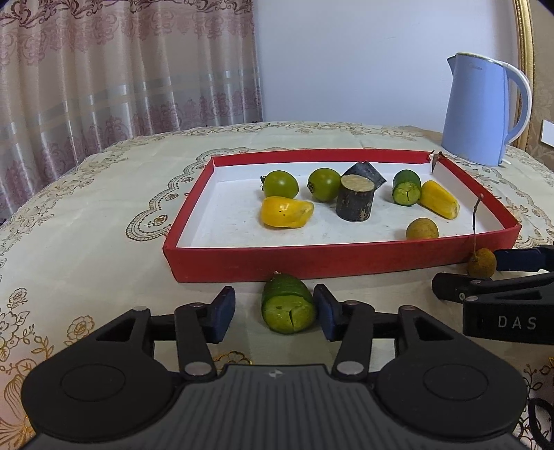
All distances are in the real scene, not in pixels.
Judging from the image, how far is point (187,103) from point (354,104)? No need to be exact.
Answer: 30 inches
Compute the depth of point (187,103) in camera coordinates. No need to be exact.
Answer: 37 inches
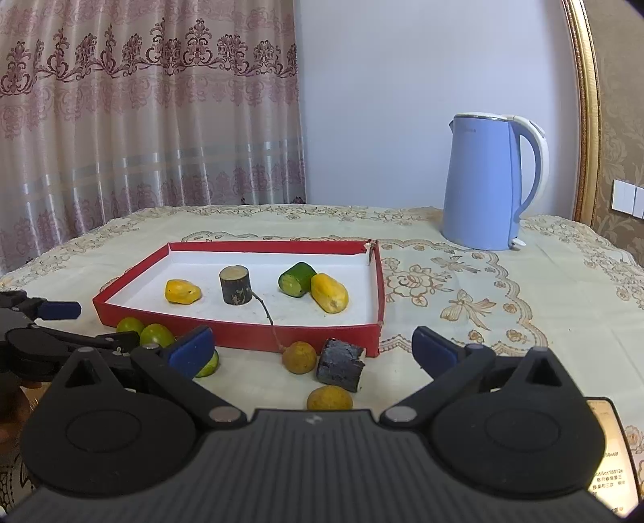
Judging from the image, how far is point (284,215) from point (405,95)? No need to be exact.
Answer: 33 inches
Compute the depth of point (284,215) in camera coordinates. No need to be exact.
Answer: 26 inches
